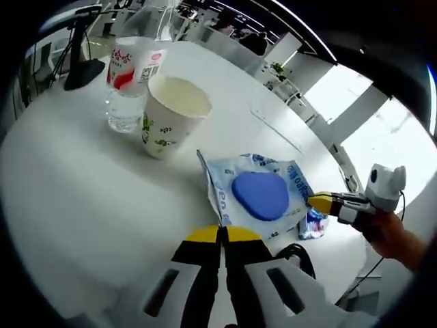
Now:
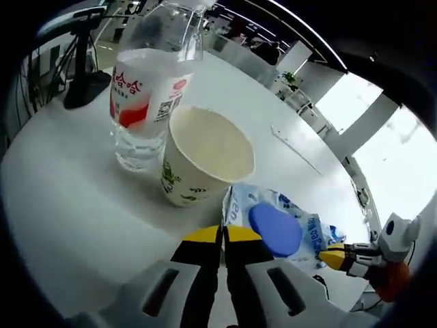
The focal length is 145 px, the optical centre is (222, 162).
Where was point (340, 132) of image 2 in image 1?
[328, 122]
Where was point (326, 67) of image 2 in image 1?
[315, 59]
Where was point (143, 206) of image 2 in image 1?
[126, 156]
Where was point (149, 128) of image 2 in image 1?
[135, 87]
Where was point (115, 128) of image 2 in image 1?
[109, 94]
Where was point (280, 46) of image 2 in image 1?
[269, 37]
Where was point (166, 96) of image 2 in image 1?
[146, 64]
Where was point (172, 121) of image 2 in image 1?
[150, 83]
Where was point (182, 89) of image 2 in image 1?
[158, 61]
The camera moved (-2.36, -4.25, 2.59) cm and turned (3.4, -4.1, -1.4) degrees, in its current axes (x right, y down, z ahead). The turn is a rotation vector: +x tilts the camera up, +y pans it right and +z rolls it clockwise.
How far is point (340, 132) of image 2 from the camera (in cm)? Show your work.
In image 1: (328, 122)
Lens distortion: too large to triangulate
Depth ≈ 237.4 cm
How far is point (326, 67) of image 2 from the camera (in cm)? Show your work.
In image 1: (315, 59)
Lens distortion: too large to triangulate
Depth ≈ 335.1 cm
